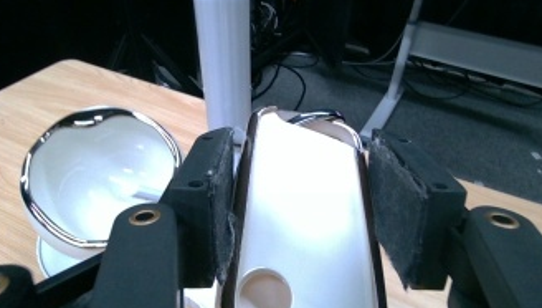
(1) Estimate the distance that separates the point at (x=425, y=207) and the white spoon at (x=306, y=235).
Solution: 3 centimetres
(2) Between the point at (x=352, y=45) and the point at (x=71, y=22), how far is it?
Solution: 145 centimetres
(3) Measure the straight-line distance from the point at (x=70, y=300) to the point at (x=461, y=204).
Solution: 8 centimetres
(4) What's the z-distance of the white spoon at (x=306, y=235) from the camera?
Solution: 9 centimetres
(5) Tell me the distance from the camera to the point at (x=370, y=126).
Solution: 156 centimetres
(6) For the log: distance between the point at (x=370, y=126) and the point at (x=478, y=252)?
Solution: 155 centimetres
